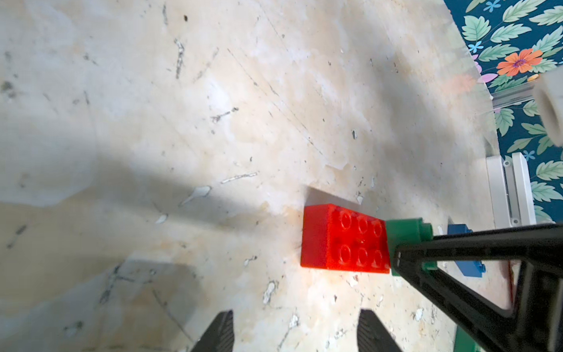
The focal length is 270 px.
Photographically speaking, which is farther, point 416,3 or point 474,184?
point 474,184

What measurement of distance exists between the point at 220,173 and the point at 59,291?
0.064 meters

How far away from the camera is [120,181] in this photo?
9.8cm

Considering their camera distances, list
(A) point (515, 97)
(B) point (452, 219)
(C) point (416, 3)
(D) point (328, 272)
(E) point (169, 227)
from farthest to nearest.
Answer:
(A) point (515, 97), (C) point (416, 3), (B) point (452, 219), (D) point (328, 272), (E) point (169, 227)

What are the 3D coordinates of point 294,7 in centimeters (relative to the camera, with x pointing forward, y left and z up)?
(17.7, -0.9, 10.6)

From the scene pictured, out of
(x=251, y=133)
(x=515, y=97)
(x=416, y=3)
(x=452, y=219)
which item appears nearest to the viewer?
(x=251, y=133)

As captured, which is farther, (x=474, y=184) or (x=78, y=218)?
(x=474, y=184)

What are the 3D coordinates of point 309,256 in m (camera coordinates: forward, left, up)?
(0.142, -0.015, -0.040)

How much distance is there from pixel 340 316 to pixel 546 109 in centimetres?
14.2

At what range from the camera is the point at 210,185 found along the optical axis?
0.120m

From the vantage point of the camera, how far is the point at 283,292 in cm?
13.6

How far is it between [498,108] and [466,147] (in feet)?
1.478

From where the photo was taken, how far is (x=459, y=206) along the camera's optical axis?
0.353m

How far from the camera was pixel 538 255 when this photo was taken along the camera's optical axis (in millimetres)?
105

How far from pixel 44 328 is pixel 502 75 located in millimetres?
916

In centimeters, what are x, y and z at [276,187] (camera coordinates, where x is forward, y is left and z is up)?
(14.3, 0.2, -0.6)

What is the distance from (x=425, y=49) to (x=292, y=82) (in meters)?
0.295

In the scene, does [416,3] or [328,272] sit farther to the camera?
[416,3]

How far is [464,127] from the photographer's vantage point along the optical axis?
439 millimetres

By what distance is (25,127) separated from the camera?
85 millimetres

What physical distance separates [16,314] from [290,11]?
0.183 meters

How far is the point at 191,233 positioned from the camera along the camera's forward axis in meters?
0.111

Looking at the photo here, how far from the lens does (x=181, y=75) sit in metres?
0.118
